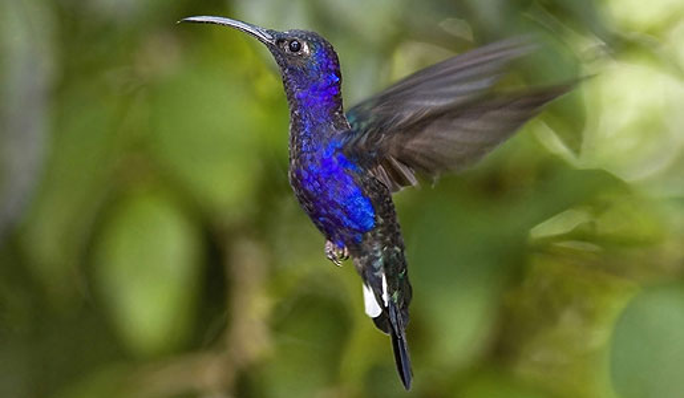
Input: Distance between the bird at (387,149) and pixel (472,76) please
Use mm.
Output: Approximately 32 millimetres.
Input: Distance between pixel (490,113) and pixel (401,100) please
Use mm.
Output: Approximately 35 millimetres.
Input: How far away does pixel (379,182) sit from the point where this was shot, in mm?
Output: Approximately 519 millimetres.
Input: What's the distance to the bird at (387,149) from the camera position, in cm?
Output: Approximately 50.5 centimetres.
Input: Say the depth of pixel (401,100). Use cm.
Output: Approximately 52.5 centimetres.
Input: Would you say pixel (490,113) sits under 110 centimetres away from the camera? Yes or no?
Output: Yes.
